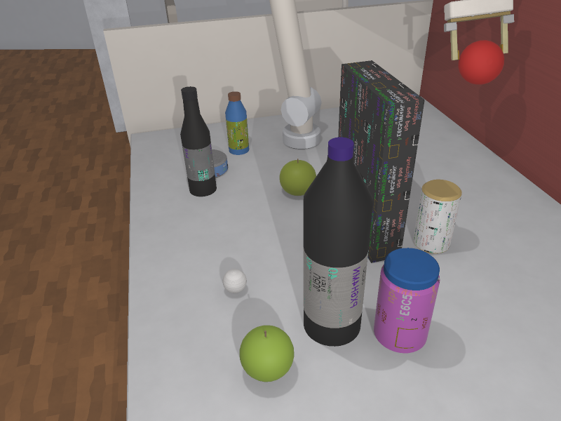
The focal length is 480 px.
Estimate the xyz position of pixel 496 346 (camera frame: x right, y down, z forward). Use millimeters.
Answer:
(314, 198, 698)

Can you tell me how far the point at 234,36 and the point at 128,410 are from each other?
94.0 centimetres

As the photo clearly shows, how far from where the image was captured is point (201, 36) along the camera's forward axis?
1.221m

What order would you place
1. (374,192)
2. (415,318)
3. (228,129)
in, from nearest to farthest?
(415,318), (374,192), (228,129)

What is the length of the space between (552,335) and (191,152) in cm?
71.4

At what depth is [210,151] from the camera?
1000mm

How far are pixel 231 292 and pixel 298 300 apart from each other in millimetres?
113

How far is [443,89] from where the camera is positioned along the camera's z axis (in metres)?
1.335

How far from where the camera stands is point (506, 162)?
44.30 inches

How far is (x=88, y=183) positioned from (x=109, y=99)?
601mm

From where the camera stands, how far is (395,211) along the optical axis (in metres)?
0.798

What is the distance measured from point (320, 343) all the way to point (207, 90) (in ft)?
2.724

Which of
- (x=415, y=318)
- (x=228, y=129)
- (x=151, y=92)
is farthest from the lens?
(x=151, y=92)

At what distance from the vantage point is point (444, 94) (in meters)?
1.333

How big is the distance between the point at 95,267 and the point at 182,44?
1024 millimetres

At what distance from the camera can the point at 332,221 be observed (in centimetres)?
57.6

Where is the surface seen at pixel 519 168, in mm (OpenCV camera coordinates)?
(541, -94, 1084)

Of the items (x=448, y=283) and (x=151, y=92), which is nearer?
(x=448, y=283)

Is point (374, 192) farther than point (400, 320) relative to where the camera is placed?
Yes

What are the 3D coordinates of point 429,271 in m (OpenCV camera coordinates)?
(0.195, 0.079, 0.628)

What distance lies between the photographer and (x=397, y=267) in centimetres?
63.6

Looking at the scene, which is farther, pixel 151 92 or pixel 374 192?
pixel 151 92

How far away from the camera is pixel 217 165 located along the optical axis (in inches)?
42.80
